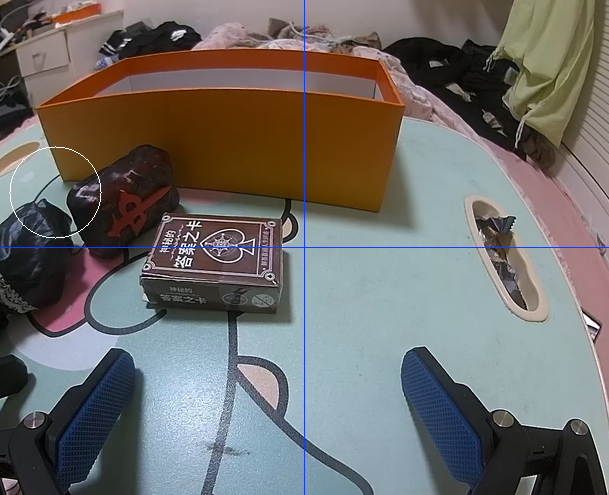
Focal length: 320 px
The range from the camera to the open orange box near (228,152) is seven inches.
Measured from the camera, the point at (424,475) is four inches away.
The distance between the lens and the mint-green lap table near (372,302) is six inches.
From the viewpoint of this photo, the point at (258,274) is five inches away.
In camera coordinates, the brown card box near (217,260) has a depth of five inches.
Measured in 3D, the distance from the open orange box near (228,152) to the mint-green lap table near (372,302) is five inches.
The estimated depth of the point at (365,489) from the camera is four inches.
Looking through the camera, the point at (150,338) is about five inches away.
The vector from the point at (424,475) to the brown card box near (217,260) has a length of five inches.
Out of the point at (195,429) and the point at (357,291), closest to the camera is the point at (195,429).
